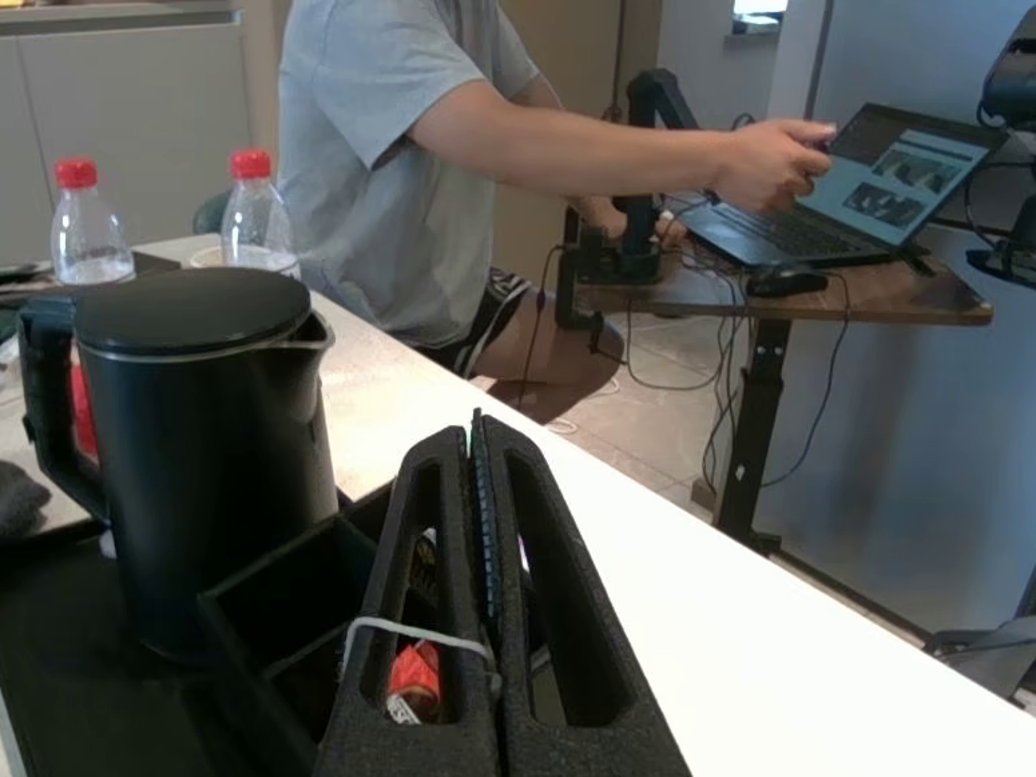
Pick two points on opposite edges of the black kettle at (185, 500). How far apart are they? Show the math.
Real size ≈ 21.0 cm
Endpoints: (173, 272), (194, 663)
Size in pixels = √((194 - 173)² + (663 - 272)²) = 392 px
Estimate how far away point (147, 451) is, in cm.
41.7
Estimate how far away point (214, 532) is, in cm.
43.6
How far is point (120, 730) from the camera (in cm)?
43.6
